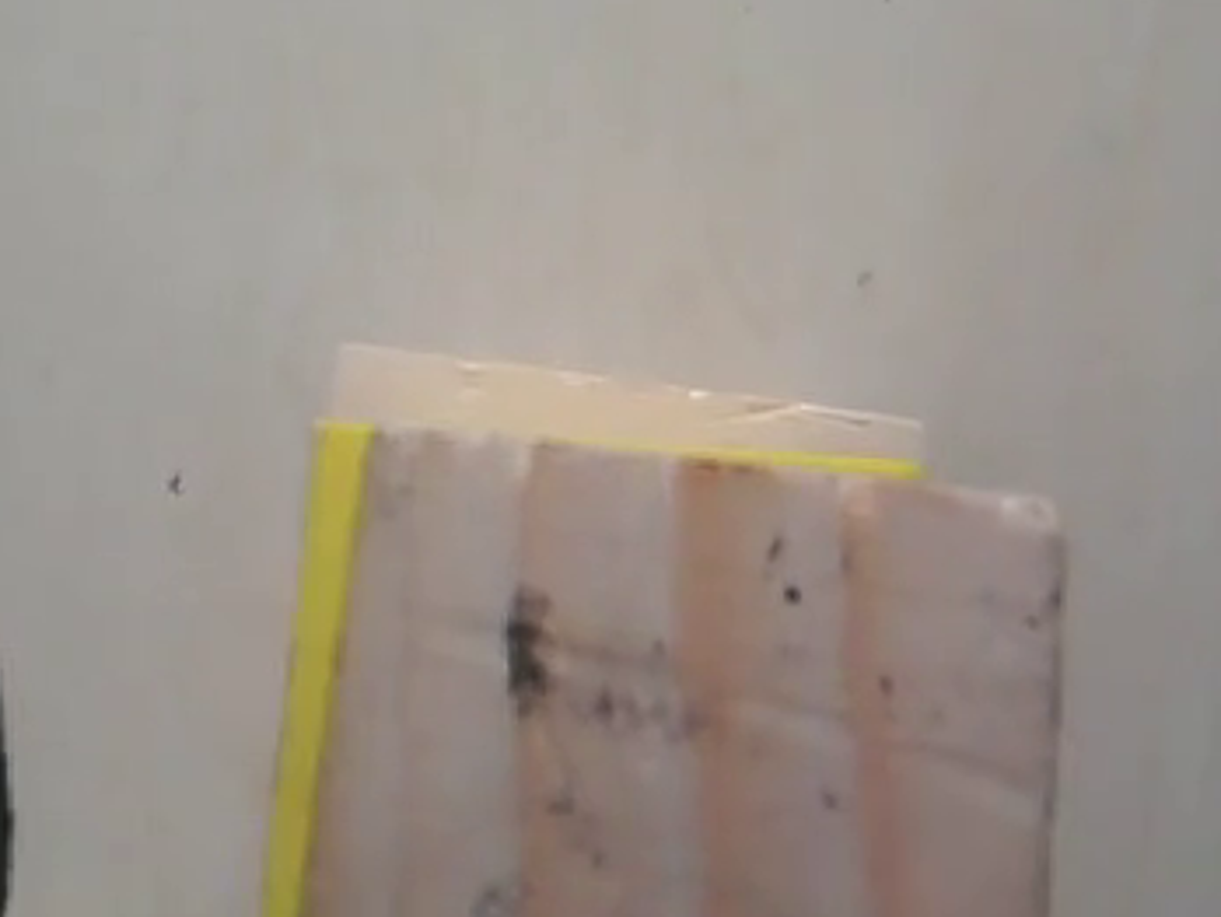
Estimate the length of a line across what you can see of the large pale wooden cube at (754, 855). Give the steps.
Real span ≈ 4.9 cm
Opposite edges: (315, 819), (1048, 880)
Span in pixels = √((1048 - 315)² + (880 - 819)²) = 736 px
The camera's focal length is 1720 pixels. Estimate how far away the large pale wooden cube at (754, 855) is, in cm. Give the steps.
Distance = focal length × real span / span in pixels = 1720 × 4.9 / 736 = 11.5 cm
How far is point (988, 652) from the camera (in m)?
0.116
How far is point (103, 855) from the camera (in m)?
0.289
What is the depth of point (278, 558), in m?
0.298
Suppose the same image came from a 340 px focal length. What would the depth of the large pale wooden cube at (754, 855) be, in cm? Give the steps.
Distance = focal length × real span / span in pixels = 340 × 4.9 / 736 = 2.3 cm
